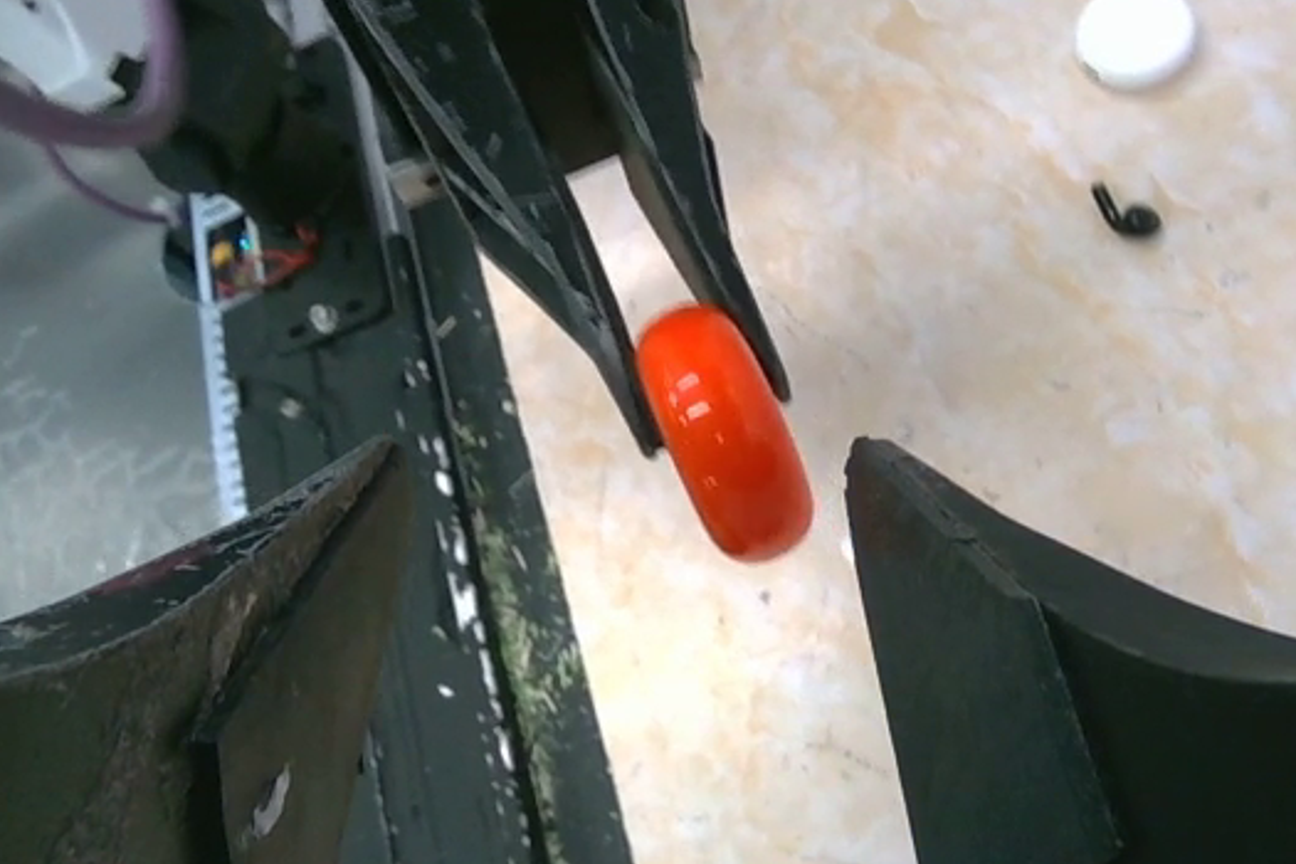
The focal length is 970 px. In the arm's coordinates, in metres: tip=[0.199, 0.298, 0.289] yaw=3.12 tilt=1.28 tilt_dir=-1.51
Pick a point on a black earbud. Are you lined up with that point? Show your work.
Black earbud: at (1139, 220)
Where the gripper would land if it went straight down: (831, 625)
Gap right in the picture ≈ 0.141 m
Gap up in the picture ≈ 0.156 m
Picture right, in the arm's axes = (cos(yaw), sin(yaw)) = (cos(3.12), sin(3.12)) = (-1.000, 0.022)
Picture up, in the arm's axes = (-sin(yaw), cos(yaw)) = (-0.022, -1.000)
Move = gap right × picture right + gap up × picture up = 0.141 × (-1.000, 0.022) + 0.156 × (-0.022, -1.000) = (-0.144, -0.153) m
Target = tip + move = (0.199, 0.298) + (-0.144, -0.153) = (0.055, 0.145) m
Length of the move = √((-0.144)² + (-0.153)²) = 0.210 m
Lined up (within 0.02 m)? 0.210 ≥ 0.02, so no
